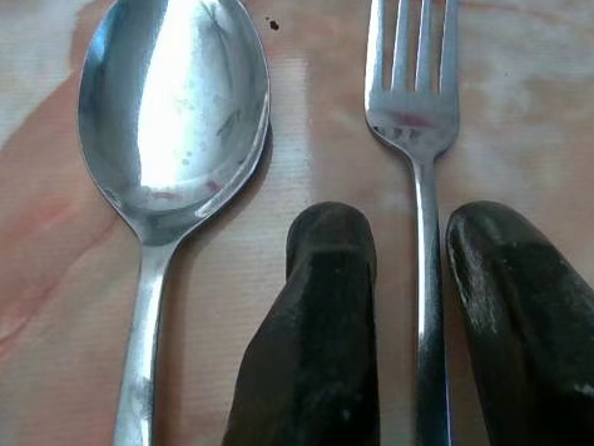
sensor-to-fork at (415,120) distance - 12.4 centimeters
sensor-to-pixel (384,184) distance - 11.9 centimeters
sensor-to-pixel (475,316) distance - 8.1 centimeters
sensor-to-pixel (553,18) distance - 14.6 centimeters
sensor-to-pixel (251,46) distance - 12.9 centimeters
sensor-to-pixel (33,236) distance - 11.6 centimeters
